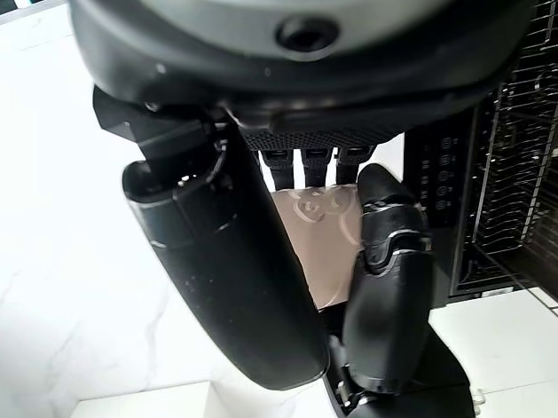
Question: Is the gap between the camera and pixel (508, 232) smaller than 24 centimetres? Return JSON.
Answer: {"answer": false}

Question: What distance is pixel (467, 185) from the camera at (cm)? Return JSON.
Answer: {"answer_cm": 42.2}

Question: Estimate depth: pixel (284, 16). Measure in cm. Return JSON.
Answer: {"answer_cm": 4.4}

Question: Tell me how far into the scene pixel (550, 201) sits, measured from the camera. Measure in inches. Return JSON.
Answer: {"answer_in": 17.9}

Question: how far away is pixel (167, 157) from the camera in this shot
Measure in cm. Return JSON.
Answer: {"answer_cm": 6.4}

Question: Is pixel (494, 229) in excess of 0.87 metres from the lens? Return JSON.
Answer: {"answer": false}

